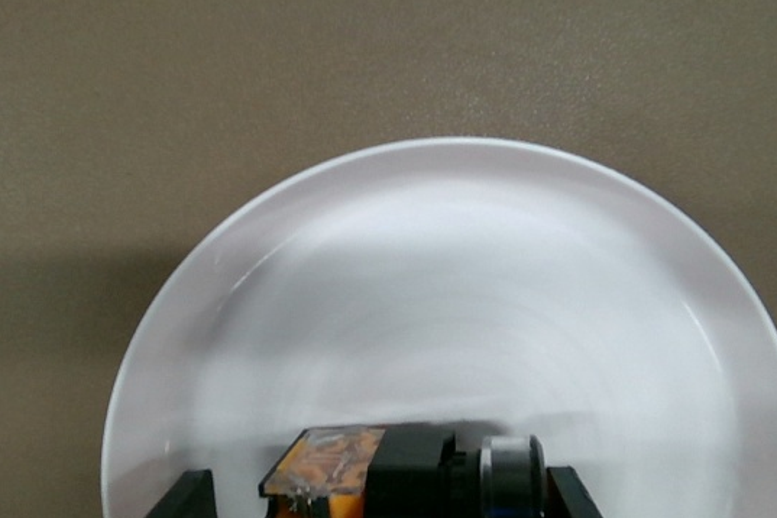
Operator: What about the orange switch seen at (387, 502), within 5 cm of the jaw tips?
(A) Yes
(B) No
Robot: A
